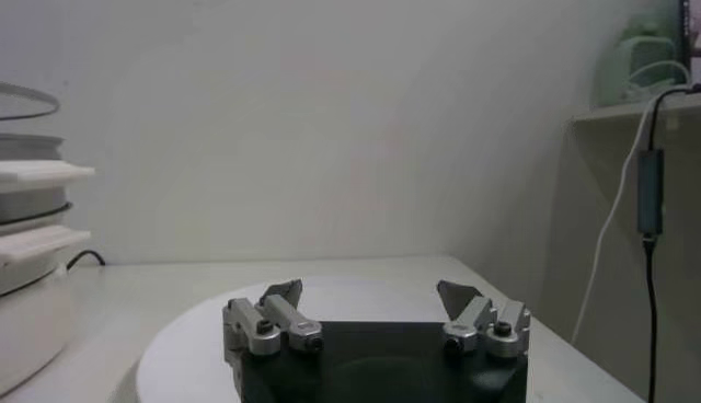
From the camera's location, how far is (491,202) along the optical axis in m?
0.730

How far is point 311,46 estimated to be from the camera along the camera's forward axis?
643 millimetres

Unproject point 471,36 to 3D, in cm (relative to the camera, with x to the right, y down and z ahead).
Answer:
(21.8, -31.4, 67.2)

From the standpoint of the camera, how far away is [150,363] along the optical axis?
294mm

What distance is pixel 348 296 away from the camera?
0.487 m

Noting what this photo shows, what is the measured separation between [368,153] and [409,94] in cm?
13.3

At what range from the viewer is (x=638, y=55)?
652 mm

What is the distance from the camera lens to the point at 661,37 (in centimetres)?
66.0

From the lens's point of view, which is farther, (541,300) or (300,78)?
(541,300)

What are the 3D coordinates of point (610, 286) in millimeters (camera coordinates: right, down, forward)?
(562, 177, 790)

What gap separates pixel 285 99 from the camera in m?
0.652

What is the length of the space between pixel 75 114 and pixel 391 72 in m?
0.561

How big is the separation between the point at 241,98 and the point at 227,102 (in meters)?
0.026

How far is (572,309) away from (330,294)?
603 mm

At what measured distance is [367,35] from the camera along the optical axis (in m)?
0.650

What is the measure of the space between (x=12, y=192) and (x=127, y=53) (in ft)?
1.369

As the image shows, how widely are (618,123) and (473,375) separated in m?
0.755

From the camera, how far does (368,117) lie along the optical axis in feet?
2.211

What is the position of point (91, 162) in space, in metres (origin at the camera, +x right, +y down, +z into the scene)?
(-0.466, -0.076, 0.638)

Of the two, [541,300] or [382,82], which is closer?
[382,82]
